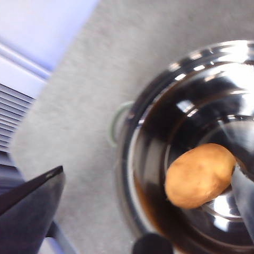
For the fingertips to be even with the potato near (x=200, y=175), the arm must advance 105 mm.
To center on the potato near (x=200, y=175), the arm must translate right.
